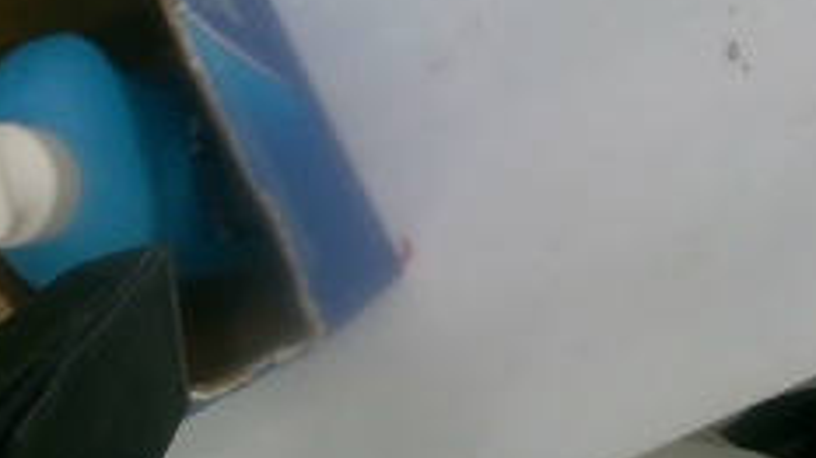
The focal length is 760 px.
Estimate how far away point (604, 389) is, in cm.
38.3
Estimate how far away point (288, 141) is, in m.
0.28
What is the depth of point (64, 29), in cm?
28.6
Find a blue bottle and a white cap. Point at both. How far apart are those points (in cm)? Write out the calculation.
Blue bottle: at (75, 183), depth ≈ 20.8 cm
White cap: at (8, 169), depth ≈ 18.9 cm
Gap across the image ≈ 0.9 cm
Depth gap = 20.8 - 18.9 = 1.9 cm
Total distance = √(gap across the image² + depth gap²) = √(0.9² + 1.9²) = 2.1 cm
